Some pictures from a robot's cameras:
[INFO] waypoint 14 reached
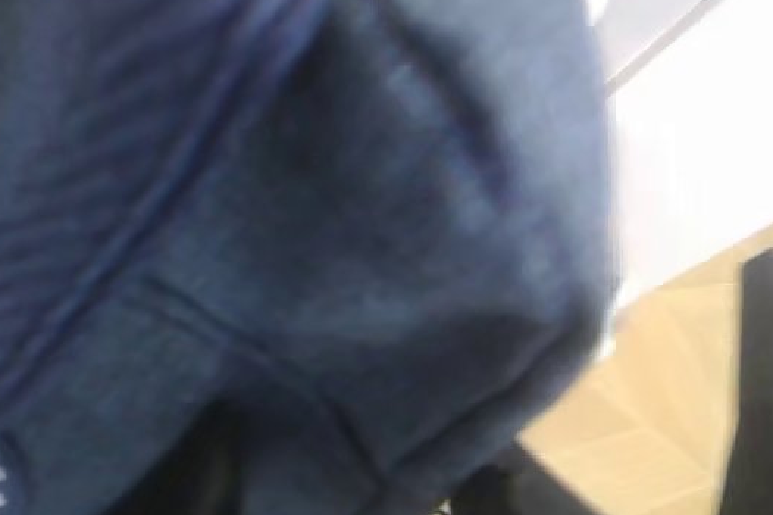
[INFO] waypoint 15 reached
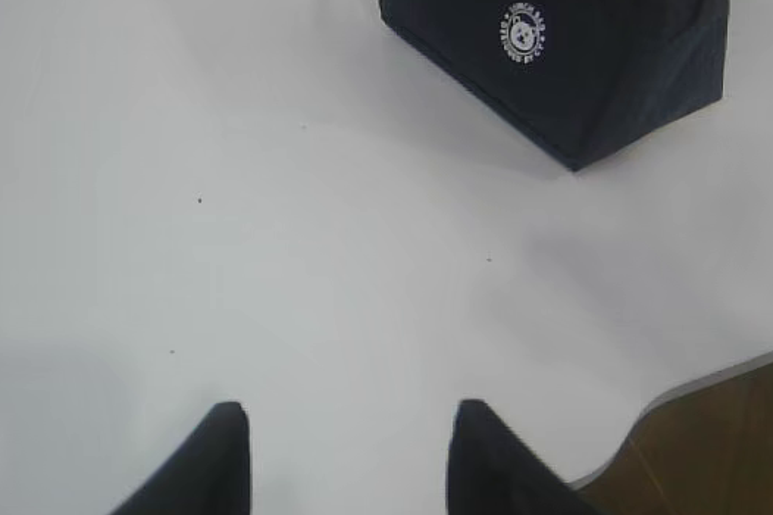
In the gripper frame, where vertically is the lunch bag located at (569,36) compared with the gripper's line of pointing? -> Up: 5.2 cm
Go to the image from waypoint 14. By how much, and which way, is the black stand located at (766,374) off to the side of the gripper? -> Right: 22.4 cm
